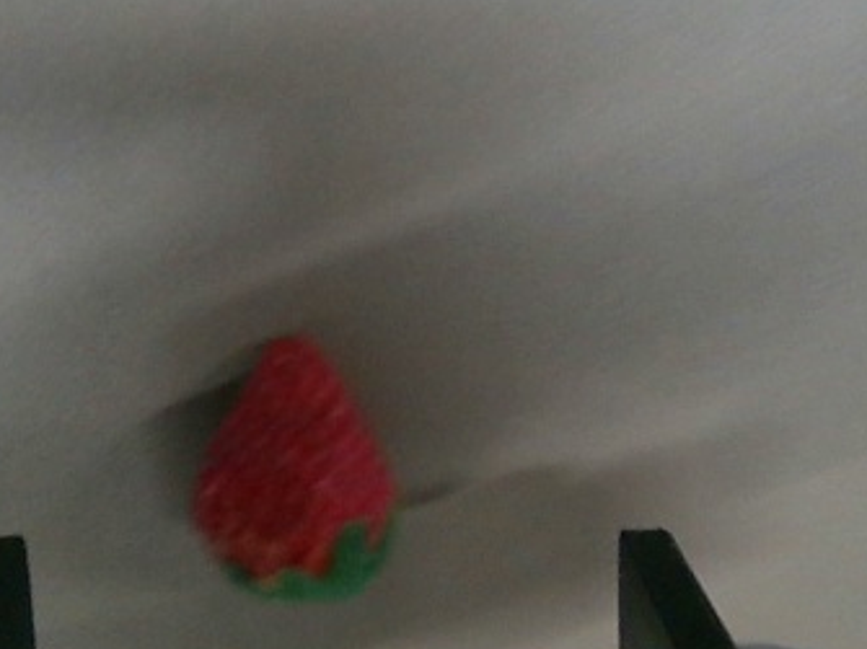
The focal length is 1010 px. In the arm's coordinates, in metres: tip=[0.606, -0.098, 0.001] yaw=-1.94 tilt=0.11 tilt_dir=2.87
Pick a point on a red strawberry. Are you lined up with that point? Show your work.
Red strawberry: pixel (296, 492)
Spot straight below the gripper: (326, 549)
Offset right in the picture ≈ -0.003 m
Offset up in the picture ≈ 0.019 m
Picture right, in the arm's axes = (cos(yaw), sin(yaw)) = (cos(-1.94), sin(-1.94)) = (-0.361, -0.933)
Picture up, in the arm's axes = (-sin(yaw), cos(yaw)) = (0.933, -0.361)
Move = offset right × picture right + offset up × picture up = -0.003 × (-0.361, -0.933) + 0.019 × (0.933, -0.361) = (0.019, -0.004) m
Goal = tip + move = (0.606, -0.098) + (0.019, -0.004) = (0.625, -0.102) m
Distance to move = √(0.019² + (-0.004)²) = 0.019 m
Lined up (within 0.02 m)? 0.019 < 0.02, so yes
